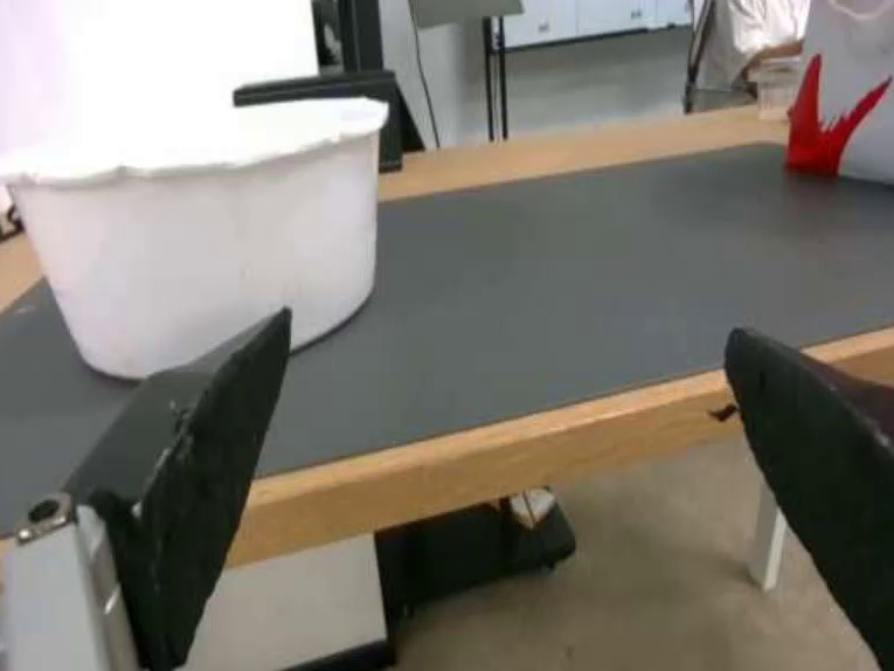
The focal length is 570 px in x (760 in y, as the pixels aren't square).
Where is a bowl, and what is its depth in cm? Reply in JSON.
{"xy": [200, 232], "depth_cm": 28.9}
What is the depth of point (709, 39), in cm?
228.5
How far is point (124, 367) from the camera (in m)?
0.329
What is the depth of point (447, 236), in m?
0.512
